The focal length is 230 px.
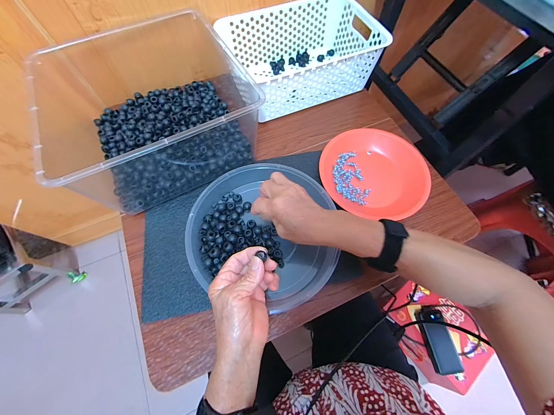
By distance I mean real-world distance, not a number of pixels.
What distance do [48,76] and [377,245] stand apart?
0.628 m

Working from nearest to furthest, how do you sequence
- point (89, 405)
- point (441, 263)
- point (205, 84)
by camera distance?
point (441, 263) < point (205, 84) < point (89, 405)

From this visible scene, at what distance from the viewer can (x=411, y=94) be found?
3.928 ft

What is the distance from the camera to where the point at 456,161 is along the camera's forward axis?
494mm

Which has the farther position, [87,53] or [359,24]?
[359,24]

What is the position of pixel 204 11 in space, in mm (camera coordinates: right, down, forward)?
(-141, -380, 455)

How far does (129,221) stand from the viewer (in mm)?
417

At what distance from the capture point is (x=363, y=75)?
1.660ft

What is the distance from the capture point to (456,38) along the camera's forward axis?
87.8 cm

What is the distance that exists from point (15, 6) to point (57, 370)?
1.125 m

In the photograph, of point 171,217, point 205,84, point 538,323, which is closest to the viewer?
point 538,323

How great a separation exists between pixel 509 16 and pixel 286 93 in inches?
13.69

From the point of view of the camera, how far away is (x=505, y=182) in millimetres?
1115

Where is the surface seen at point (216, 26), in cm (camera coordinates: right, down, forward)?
(-12.2, -36.9, 47.7)

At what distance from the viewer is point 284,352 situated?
0.703 meters

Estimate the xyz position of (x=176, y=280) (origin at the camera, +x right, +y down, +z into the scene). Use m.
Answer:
(-0.155, 0.113, 0.363)

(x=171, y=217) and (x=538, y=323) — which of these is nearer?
(x=538, y=323)

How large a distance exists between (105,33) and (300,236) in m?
0.507

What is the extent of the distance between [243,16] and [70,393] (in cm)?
135.6

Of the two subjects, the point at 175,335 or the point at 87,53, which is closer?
the point at 175,335

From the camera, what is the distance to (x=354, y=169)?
1.494 feet

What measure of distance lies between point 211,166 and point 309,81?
0.254m

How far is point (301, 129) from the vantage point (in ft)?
1.667
